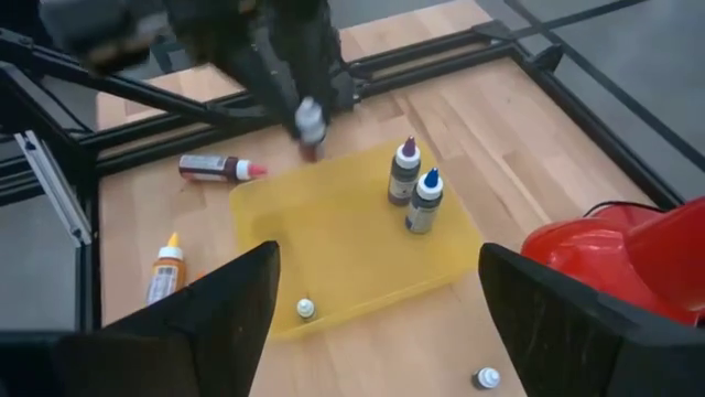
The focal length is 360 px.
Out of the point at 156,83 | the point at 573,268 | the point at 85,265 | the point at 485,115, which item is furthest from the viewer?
the point at 156,83

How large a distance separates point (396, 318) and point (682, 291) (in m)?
0.262

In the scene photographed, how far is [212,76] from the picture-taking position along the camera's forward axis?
2.088 ft

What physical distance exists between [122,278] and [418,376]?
376 millimetres

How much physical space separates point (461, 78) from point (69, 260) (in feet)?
2.120

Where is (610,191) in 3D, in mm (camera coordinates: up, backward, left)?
(7, -494, -362)

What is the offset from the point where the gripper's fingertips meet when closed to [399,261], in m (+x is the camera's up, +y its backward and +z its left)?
(-0.063, -0.337, -0.049)

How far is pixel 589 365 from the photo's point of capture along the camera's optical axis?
0.065 meters

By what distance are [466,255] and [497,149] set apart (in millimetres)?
186

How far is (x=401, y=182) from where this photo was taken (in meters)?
0.441

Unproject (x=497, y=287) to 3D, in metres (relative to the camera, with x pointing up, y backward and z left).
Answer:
(-0.024, -0.096, -0.039)

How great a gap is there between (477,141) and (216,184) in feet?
1.292

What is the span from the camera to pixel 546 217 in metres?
0.475

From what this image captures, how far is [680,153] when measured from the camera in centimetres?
162.8

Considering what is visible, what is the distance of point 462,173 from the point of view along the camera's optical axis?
0.516 meters

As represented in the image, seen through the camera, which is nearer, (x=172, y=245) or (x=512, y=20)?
(x=172, y=245)

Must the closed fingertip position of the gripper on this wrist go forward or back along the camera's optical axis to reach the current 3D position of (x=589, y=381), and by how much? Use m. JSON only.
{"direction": "back", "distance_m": 0.044}

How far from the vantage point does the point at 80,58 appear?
16.3 centimetres

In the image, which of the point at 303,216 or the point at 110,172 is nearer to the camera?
the point at 303,216

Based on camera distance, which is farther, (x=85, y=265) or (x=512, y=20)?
(x=512, y=20)

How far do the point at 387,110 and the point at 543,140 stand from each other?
245 millimetres

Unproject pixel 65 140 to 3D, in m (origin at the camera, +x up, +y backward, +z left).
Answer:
(0.073, -0.462, 0.373)

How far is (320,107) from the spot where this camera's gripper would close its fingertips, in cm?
12.8

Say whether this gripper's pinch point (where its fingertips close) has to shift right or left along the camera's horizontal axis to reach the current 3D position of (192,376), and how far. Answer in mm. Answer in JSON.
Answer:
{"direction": "left", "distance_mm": 36}

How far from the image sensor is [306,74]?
0.206 m

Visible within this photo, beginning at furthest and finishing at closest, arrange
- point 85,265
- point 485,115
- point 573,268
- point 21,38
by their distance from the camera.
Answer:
point 485,115
point 85,265
point 21,38
point 573,268

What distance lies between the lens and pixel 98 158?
1.729 ft
